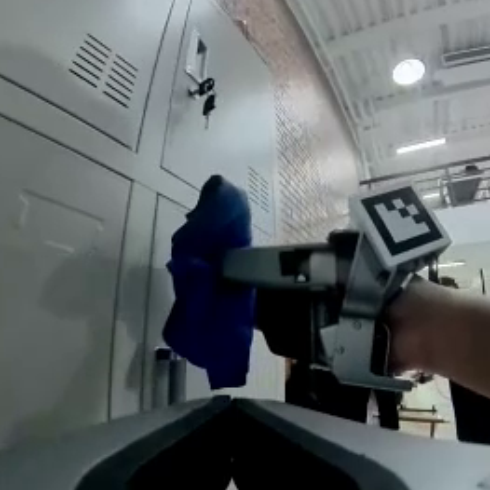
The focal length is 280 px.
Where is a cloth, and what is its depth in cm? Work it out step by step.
Position in the image: (207, 328)
Edge pixels: (206, 371), (218, 176)
Size in the image = sqrt((218 - 206)^2 + (371 - 176)^2) = 195 px
Physical size ≈ 15.7 cm
Distance from the camera = focal length * physical size / size in the image = 280 * 15.7 / 195 = 22.5 cm
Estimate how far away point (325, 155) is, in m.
2.835
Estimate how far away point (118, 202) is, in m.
0.228
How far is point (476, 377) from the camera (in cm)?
17.0
